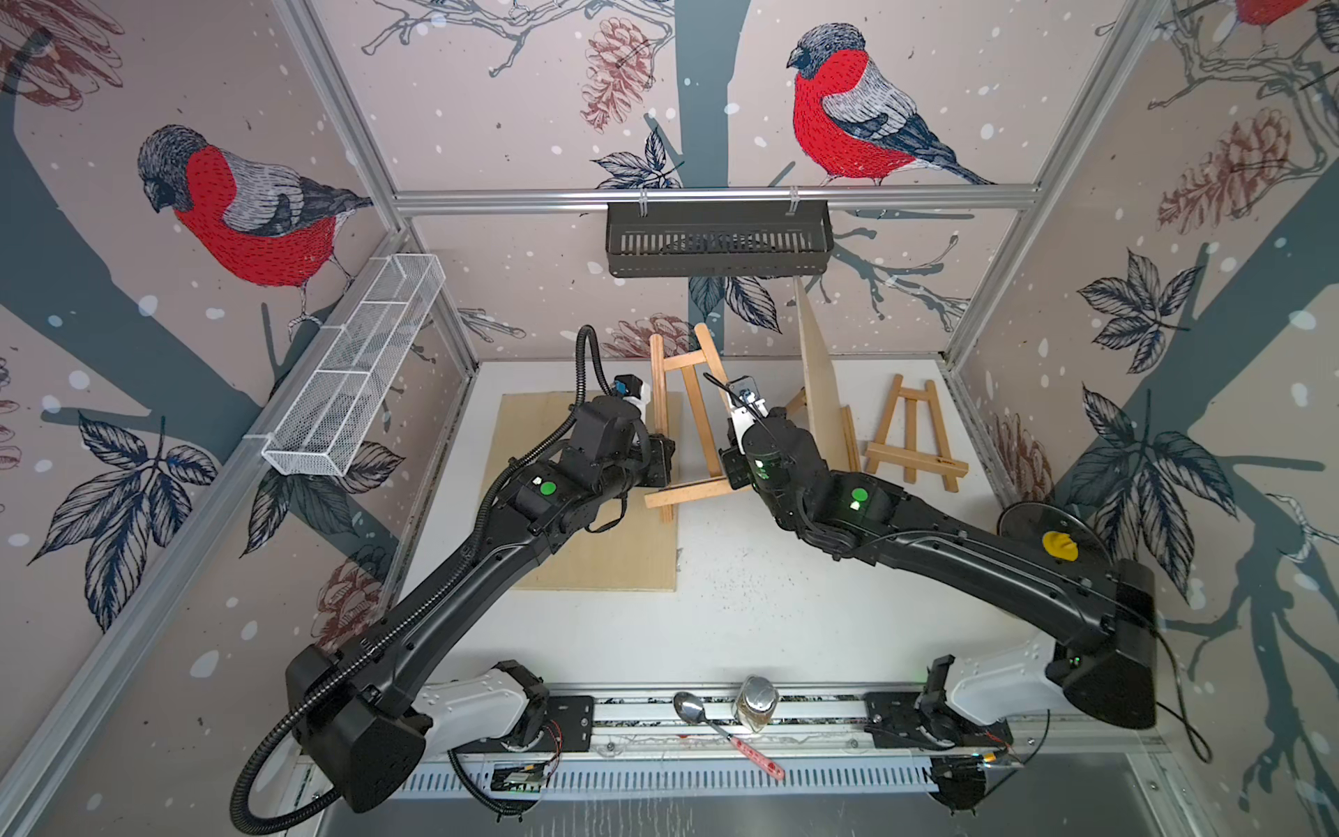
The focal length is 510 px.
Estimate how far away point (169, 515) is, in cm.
56.3
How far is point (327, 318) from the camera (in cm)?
79.7
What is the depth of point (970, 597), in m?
0.479
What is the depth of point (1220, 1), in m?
0.619
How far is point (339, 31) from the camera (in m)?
0.758
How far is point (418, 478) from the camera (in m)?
1.073
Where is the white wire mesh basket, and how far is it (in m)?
(316, 436), 0.706 m
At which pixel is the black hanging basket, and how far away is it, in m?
(652, 239), 1.078 m
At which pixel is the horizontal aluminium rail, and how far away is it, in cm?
(793, 202), 91.7 cm
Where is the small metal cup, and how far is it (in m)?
(757, 702), 0.670 m
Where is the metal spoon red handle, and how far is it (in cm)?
(689, 709), 75.7 cm
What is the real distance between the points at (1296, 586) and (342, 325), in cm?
124.9
